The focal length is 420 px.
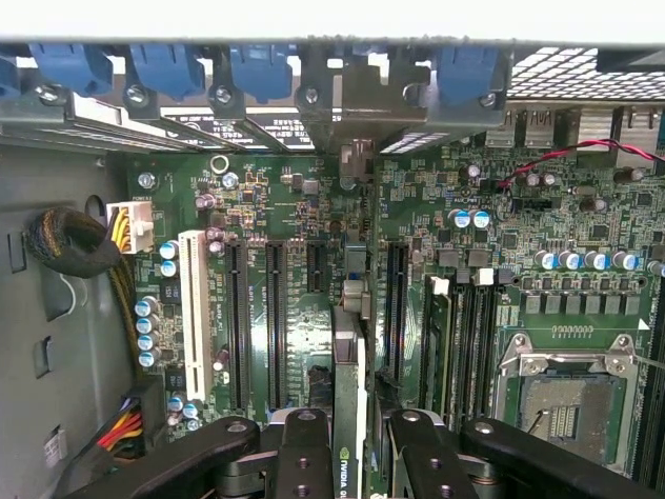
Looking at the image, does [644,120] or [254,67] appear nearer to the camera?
[254,67]

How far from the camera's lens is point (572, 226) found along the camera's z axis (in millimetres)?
210

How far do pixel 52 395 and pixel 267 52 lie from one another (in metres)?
0.161

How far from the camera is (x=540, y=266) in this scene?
21.2 centimetres

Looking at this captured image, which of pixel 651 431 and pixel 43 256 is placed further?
pixel 651 431

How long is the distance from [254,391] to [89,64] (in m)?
0.180

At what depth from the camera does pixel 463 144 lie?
0.202 meters

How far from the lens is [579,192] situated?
0.206 meters

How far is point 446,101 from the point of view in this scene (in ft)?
0.309

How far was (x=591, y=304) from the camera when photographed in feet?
0.689

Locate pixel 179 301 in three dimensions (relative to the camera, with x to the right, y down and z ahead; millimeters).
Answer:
(-79, 27, 212)

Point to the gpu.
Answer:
[350,417]

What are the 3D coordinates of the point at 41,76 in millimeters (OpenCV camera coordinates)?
(-66, -39, 93)

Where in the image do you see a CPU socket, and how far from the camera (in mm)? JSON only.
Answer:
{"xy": [563, 402], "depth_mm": 223}

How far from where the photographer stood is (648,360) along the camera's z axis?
0.693 ft

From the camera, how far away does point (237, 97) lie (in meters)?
0.095

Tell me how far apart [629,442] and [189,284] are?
0.835 feet

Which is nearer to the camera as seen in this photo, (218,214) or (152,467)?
(152,467)
